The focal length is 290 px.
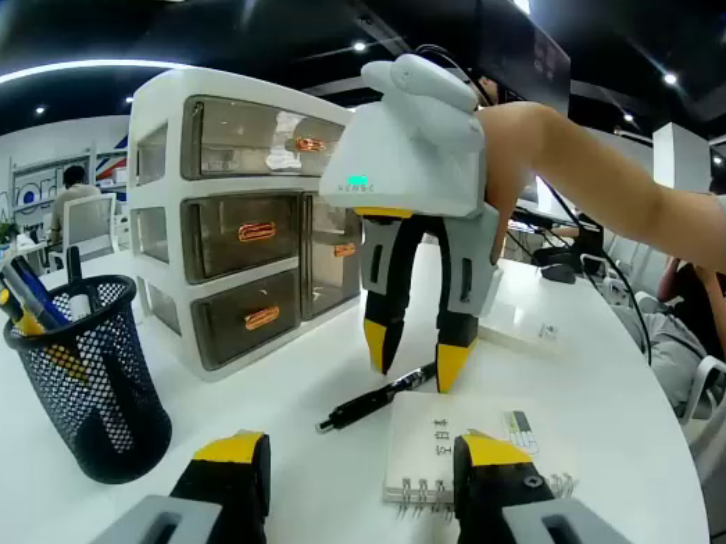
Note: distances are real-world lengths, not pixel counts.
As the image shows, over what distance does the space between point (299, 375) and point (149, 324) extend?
20.6cm

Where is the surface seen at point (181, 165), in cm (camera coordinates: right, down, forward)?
(-11.5, -7.0, 15.3)

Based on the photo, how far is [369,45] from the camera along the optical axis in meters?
3.091

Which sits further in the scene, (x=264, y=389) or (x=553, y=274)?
(x=553, y=274)

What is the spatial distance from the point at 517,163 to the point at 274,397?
226 mm

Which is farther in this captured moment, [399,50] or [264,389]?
[399,50]

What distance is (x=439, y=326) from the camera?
0.608 feet

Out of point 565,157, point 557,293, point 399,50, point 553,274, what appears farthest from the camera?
point 399,50

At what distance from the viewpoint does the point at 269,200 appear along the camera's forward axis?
22.1 centimetres

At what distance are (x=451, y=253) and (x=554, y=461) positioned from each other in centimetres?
14.3

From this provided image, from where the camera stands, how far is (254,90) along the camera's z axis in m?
0.179

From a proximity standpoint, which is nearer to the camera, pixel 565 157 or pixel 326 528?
pixel 326 528

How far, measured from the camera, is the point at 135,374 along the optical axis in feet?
0.379

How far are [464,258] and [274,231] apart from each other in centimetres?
15.0

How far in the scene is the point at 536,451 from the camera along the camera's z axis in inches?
4.92

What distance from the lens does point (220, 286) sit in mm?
195

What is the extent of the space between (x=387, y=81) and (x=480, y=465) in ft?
0.486

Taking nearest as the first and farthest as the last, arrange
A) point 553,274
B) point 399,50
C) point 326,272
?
point 326,272 → point 553,274 → point 399,50

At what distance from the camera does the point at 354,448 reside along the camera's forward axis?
0.493 ft

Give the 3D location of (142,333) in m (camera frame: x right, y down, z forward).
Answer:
(-0.244, 0.062, 0.250)

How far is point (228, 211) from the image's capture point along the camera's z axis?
19.0 centimetres

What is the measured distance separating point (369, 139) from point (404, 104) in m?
0.023

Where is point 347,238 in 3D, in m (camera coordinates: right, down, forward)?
(-0.017, -0.039, 0.331)
